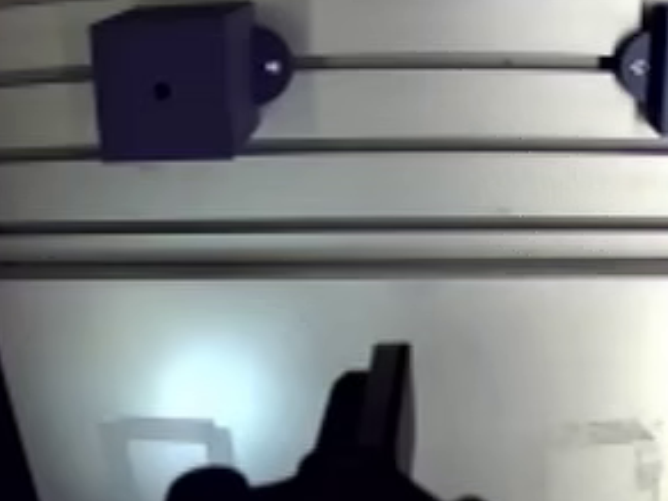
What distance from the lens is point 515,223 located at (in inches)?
20.89

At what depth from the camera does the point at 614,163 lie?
0.506 metres

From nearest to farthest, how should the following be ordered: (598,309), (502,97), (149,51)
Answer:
(149,51) < (502,97) < (598,309)

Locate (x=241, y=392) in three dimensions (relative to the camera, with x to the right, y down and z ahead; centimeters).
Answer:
(-6.2, 9.3, 57.4)

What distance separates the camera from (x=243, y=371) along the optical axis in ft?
1.866

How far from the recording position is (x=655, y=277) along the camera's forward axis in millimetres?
520

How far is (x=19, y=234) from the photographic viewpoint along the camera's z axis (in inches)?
22.28

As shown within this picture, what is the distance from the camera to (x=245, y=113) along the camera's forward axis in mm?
476

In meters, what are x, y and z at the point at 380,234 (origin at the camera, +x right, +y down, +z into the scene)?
(0.029, -0.010, 0.539)

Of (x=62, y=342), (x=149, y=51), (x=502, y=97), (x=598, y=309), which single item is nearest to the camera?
(x=149, y=51)

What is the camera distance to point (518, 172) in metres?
0.515

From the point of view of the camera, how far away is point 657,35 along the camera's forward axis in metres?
0.457

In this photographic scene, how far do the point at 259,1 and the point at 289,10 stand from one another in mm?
18

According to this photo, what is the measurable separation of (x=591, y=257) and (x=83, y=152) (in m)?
0.328

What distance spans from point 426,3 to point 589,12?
9.3 centimetres

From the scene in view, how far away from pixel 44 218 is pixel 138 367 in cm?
11.6

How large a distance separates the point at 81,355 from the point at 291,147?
0.204 metres

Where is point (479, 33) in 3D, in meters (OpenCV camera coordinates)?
(0.081, -0.124, 0.484)

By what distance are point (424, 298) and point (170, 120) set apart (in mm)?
192

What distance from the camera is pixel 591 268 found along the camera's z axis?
52.7 cm

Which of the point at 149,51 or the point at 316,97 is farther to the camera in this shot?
the point at 316,97

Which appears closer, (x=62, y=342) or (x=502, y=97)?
(x=502, y=97)

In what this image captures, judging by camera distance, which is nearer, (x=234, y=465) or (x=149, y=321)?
(x=149, y=321)
